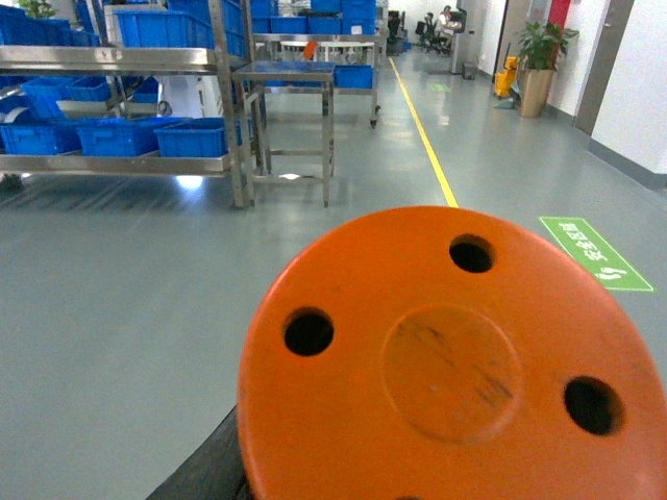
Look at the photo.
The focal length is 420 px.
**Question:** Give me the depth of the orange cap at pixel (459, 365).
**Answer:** approximately 2.9 inches

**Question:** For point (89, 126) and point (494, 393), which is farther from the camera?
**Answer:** point (89, 126)

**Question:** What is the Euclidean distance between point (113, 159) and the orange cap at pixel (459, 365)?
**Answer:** approximately 103.9 inches

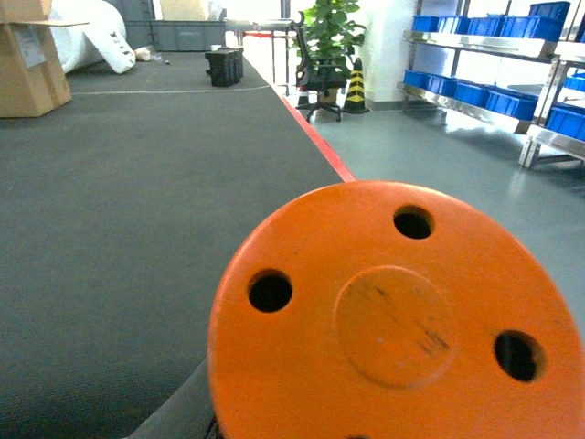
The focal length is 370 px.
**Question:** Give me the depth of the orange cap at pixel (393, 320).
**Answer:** approximately 2.8 inches

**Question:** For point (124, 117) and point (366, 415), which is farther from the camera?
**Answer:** point (124, 117)

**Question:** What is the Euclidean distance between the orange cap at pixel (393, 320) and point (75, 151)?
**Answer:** approximately 38.1 inches

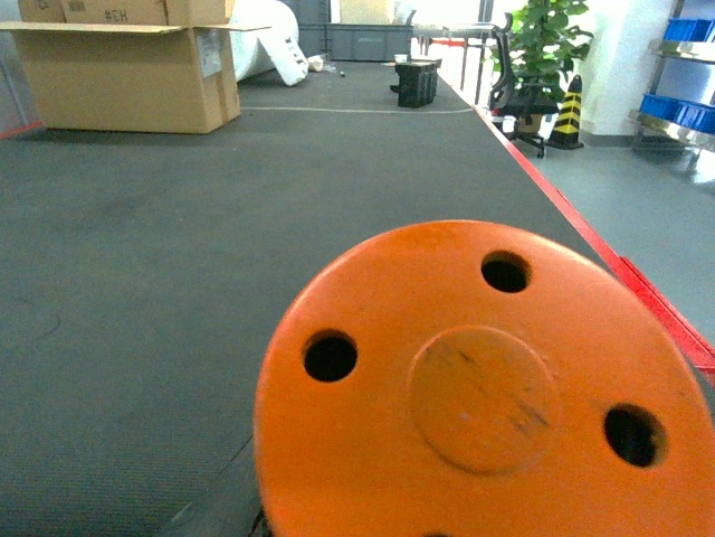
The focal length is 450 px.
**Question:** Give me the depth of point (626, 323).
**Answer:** approximately 2.9 inches

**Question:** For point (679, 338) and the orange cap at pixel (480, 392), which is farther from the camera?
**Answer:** point (679, 338)

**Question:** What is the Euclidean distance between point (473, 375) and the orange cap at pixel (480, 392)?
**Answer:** approximately 0.1 inches

